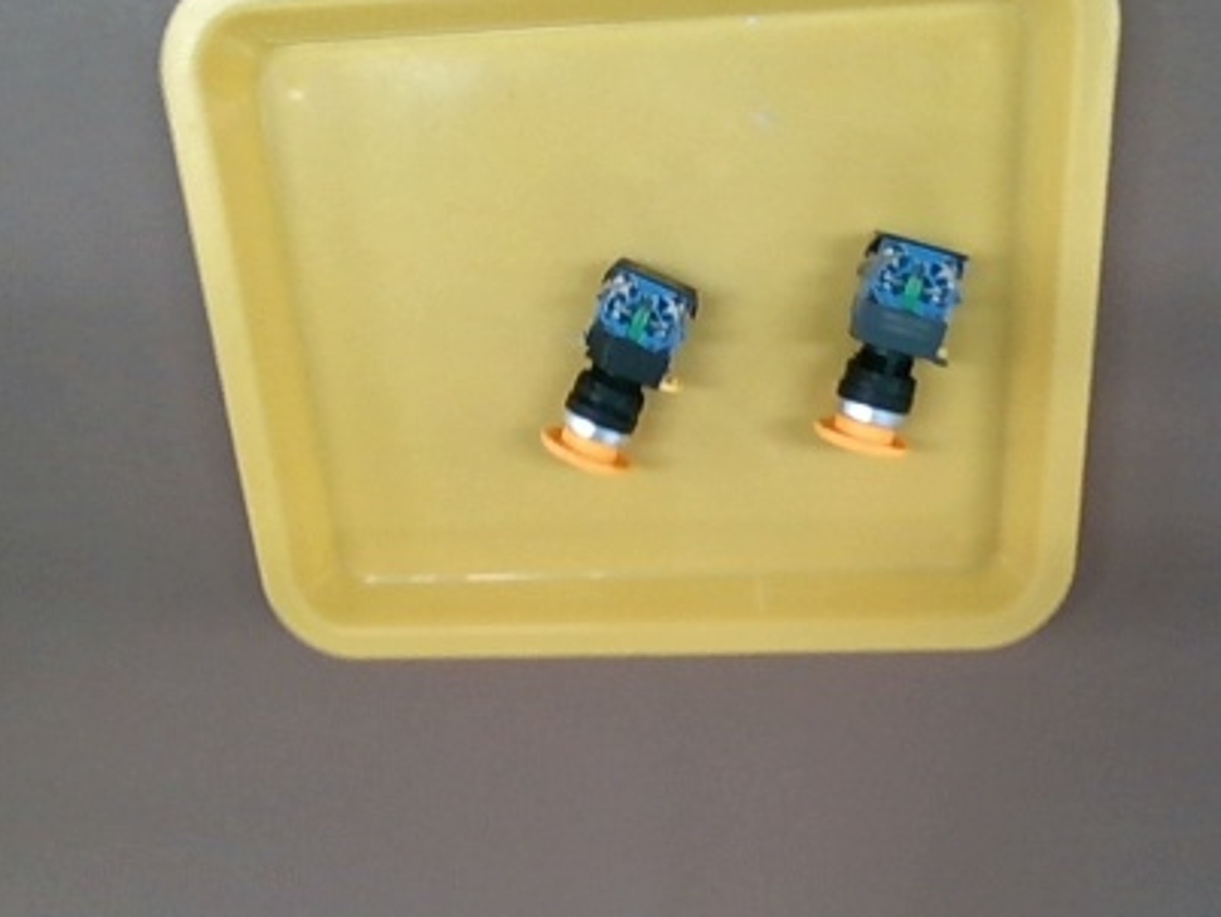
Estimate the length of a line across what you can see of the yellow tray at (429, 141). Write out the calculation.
True size ≈ 33.7 cm
Opposite edges: (210, 319), (1099, 274)
Apparent size = √((1099 - 210)² + (319 - 274)²) = 890 px
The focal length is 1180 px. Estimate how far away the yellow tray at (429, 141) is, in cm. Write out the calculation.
Depth = focal length × true size / apparent size = 1180 × 33.7 / 890 = 44.7 cm
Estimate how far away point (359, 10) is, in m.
0.42
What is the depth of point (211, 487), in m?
0.51
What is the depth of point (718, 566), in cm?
50.9
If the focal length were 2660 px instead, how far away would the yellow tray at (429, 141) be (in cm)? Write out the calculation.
Depth = focal length × true size / apparent size = 2660 × 33.7 / 890 = 100.7 cm
